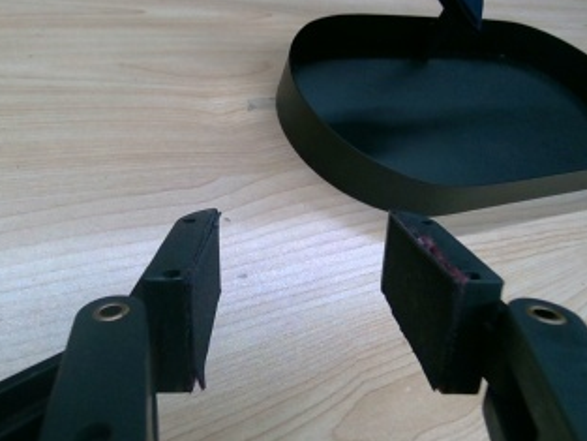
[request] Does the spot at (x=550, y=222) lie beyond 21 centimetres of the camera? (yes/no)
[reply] Yes
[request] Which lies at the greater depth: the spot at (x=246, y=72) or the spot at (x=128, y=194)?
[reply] Probably the spot at (x=246, y=72).
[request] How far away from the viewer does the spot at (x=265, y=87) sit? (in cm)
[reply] The depth is 26.5 centimetres.
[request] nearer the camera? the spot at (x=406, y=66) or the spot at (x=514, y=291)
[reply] The spot at (x=514, y=291) is closer.
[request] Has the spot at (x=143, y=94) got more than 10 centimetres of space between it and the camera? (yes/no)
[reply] Yes
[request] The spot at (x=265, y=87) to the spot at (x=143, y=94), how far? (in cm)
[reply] I get 7.8 centimetres.
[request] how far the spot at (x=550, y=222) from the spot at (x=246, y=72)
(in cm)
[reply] Straight line: 21.9 centimetres.
